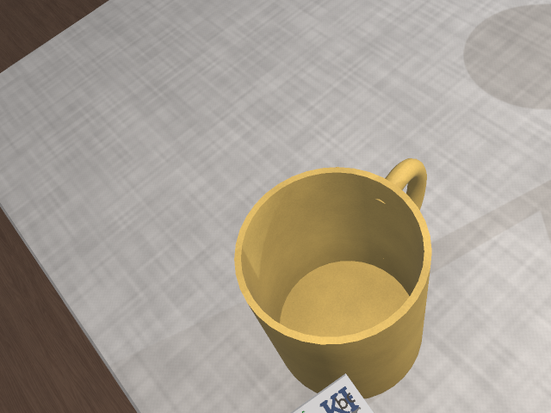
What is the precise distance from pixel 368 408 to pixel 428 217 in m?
0.166

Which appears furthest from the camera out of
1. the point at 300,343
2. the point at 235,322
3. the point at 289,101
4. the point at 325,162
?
the point at 289,101

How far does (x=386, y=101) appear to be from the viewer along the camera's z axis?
39.7cm

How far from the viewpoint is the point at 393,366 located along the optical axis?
10.42 inches

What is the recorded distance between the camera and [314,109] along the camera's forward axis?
1.331 feet

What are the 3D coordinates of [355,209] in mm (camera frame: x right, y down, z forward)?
(41, 2, 280)

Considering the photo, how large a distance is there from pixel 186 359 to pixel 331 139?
0.176 m

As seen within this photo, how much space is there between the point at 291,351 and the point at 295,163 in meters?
0.170

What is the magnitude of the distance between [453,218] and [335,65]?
156 millimetres

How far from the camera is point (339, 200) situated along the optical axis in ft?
0.905

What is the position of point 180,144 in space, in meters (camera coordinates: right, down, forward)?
(-0.071, -0.046, 0.412)

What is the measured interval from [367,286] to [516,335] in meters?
0.083

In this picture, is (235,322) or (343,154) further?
(343,154)

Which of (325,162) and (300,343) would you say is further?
(325,162)

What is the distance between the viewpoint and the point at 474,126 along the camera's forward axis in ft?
1.221

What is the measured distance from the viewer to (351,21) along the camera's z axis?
1.464 ft

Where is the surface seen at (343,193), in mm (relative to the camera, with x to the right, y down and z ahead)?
(33, -6, 269)

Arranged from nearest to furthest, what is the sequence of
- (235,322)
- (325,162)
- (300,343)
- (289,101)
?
1. (300,343)
2. (235,322)
3. (325,162)
4. (289,101)

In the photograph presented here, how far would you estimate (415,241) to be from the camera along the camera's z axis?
0.252m

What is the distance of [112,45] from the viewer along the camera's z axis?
48.7 centimetres

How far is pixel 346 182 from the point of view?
0.855ft

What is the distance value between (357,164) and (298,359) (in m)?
0.165
